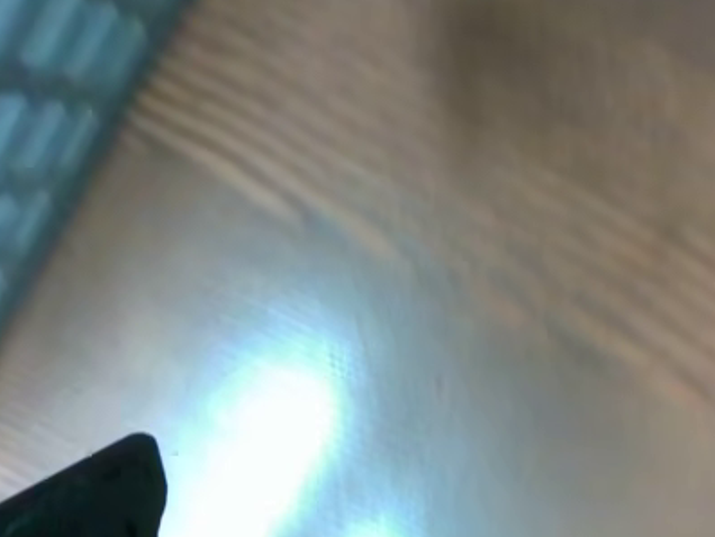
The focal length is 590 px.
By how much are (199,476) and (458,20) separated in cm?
25.0

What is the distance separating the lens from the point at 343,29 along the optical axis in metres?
0.27

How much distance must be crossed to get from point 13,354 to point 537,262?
0.835 ft

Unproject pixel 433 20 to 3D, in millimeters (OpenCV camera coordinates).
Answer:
(35, -112, 261)

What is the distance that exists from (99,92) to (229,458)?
0.573 feet

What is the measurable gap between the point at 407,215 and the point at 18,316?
190 mm

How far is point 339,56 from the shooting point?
0.27 metres

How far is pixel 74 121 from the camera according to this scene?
22.7 cm

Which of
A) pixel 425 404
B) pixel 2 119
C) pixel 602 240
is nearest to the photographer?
pixel 2 119

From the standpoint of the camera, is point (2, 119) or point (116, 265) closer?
point (2, 119)

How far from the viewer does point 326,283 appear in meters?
0.28

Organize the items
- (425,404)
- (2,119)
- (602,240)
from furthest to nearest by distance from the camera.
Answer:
(425,404) → (602,240) → (2,119)

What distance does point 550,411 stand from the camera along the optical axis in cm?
27.4

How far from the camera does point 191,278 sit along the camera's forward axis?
0.29 meters

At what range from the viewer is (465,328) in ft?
0.90

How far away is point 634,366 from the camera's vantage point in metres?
0.27

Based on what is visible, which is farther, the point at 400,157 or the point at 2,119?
the point at 400,157

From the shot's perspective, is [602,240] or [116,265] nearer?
[602,240]

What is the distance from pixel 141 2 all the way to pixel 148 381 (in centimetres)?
17.0

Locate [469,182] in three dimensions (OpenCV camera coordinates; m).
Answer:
(0.052, -0.040, 0.267)

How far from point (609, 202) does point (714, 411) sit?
0.378 feet

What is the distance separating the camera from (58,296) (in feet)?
0.98

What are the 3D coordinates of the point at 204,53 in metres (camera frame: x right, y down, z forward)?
(-0.068, -0.098, 0.276)
